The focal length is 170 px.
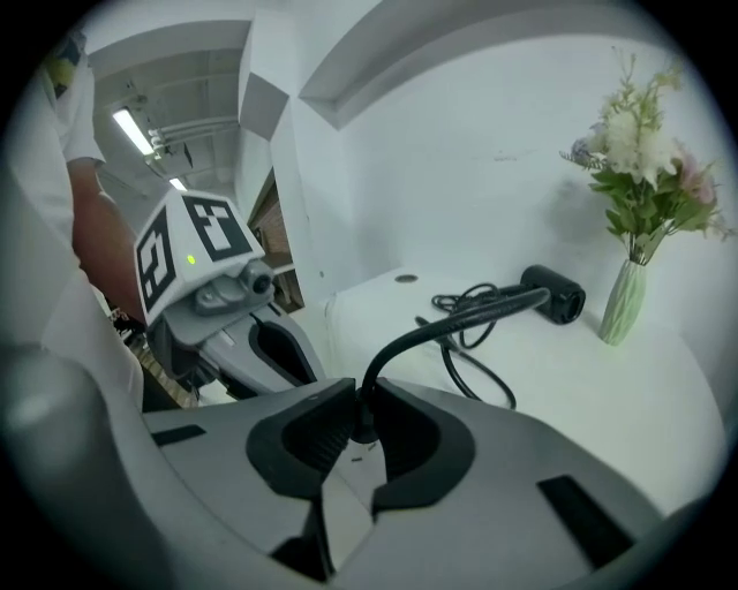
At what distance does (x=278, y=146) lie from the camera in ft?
2.172

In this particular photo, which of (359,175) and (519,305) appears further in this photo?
(359,175)

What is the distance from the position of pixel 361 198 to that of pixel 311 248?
0.287 metres

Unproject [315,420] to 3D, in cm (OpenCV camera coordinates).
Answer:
(-2.3, 5.5, 6.3)

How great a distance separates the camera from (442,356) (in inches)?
8.43

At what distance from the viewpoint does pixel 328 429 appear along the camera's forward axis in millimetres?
71

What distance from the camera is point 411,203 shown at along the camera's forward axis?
0.490 m

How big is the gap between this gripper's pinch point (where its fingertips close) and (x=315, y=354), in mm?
68

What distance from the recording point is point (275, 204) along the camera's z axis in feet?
5.638

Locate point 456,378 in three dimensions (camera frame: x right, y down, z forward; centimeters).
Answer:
(9.5, 9.5, 16.9)

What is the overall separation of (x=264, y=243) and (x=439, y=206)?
3.106 metres

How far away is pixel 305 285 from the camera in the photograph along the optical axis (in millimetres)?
976

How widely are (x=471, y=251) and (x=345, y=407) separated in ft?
1.479

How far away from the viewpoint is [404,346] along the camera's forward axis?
3.20 inches

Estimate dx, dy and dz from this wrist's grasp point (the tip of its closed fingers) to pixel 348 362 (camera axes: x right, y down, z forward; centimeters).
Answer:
(-2.2, 4.5, 12.5)

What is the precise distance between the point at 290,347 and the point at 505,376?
0.237 metres

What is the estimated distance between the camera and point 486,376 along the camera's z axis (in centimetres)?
17.0

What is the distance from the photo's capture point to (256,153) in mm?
1210

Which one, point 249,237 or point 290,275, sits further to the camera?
point 290,275

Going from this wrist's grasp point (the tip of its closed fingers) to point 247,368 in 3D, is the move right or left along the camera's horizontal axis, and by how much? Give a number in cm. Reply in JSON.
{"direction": "left", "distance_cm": 7.2}

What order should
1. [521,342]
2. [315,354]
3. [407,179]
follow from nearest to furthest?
[315,354] → [521,342] → [407,179]

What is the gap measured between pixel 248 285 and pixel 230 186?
610.5 centimetres

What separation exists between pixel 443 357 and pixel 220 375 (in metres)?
0.227

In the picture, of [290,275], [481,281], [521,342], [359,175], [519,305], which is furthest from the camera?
[290,275]

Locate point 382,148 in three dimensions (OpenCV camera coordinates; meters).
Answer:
(0.042, -0.476, 0.481)

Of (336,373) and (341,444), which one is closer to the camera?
(341,444)

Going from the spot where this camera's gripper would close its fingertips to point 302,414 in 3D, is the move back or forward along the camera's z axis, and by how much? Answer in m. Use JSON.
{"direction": "back", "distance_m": 0.049}
